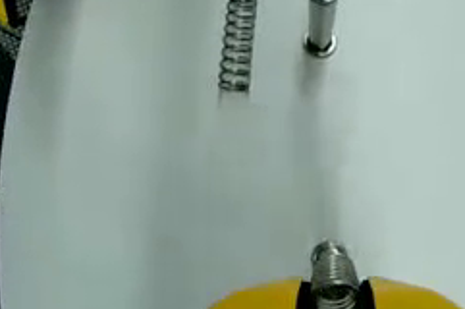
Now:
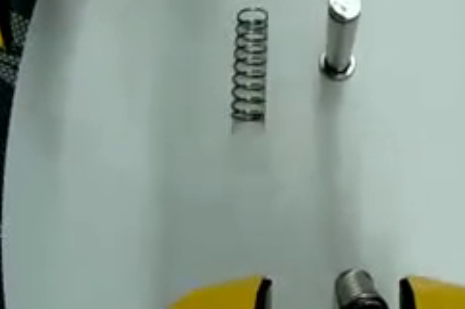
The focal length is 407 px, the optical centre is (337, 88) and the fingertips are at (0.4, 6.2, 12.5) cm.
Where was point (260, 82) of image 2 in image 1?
[246, 55]
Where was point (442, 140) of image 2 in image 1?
[416, 124]
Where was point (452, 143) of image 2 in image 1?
[425, 128]
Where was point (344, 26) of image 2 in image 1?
[324, 7]
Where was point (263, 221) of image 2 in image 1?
[245, 192]
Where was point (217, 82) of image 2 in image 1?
[206, 55]
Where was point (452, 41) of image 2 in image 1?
[430, 29]
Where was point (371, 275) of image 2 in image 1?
[346, 248]
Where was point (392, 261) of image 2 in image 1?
[365, 241]
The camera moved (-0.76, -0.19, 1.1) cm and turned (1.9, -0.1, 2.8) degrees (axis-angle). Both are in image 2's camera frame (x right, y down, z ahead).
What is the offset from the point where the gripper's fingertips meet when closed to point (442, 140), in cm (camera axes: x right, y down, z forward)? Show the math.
Match in image 1: (416, 124)
Lens distortion: too large to triangulate
Estimated depth ≈ 18.4 cm
Right of the camera ≈ 4.9 cm
Down from the camera ≈ 2.4 cm
From the fingertips = (right, down, depth) - fingertips = (4.9, 2.4, 18.4) - (0.4, 6.2, 12.5) = (4.5, -3.8, 5.9) cm
Between the fingers? no
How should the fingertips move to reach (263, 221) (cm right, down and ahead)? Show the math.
Match in image 1: (245, 192)
Lens distortion: small
With the camera's turn undone = (245, 192) rotated by (-1.9, 0.1, -2.8) degrees = (250, 211)
Parallax in x = 250 - 263 = -13 px
Pixels from centre = 250 - 337 = -87 px
Depth = (focal length · move right - pixels from centre · move ahead) / parallax = (407 · (-0.76) - (-87) · 1.1) / (-13) = (-309.32 - (-95.7)) / (-13) = -213.62 / (-13) = 16.4 cm
Right of the camera ≈ -3.1 cm
Down from the camera ≈ 5.6 cm
From the fingertips = (right, down, depth) - fingertips = (-3.1, 5.6, 16.4) - (0.4, 6.2, 12.5) = (-3.5, -0.6, 3.9) cm
Between the fingers? no
